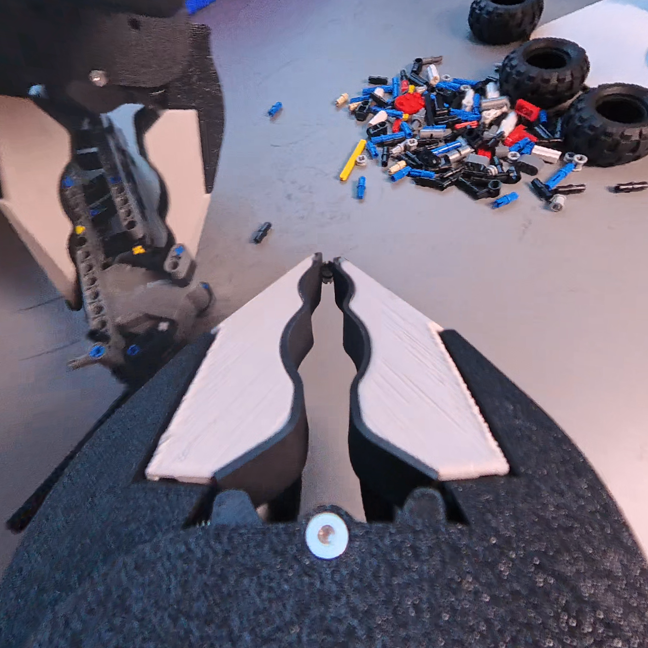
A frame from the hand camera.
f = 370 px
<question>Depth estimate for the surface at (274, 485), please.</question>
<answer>77 millimetres.</answer>
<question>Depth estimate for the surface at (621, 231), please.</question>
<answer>203 millimetres.</answer>
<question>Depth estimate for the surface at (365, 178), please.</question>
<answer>249 millimetres.</answer>
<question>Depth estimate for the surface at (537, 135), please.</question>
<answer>239 millimetres.</answer>
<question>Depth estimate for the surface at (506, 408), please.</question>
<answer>76 millimetres.</answer>
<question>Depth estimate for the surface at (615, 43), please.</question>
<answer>265 millimetres.</answer>
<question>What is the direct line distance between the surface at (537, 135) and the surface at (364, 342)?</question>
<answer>237 millimetres.</answer>
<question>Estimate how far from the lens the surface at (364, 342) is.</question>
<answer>96 millimetres.</answer>
